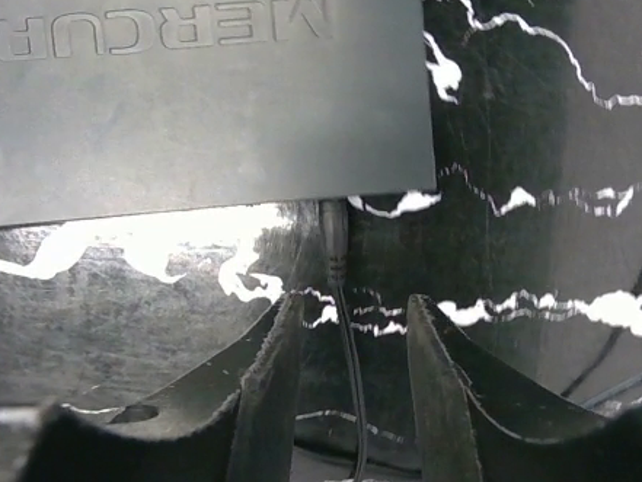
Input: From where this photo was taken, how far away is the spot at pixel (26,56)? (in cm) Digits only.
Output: 15.6
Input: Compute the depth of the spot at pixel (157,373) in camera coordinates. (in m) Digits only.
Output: 0.186
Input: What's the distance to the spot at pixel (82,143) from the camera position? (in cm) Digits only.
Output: 15.7
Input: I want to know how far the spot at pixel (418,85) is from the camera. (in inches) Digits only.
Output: 6.2
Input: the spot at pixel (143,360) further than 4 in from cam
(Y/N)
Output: Y
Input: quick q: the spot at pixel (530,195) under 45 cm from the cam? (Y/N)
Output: Y
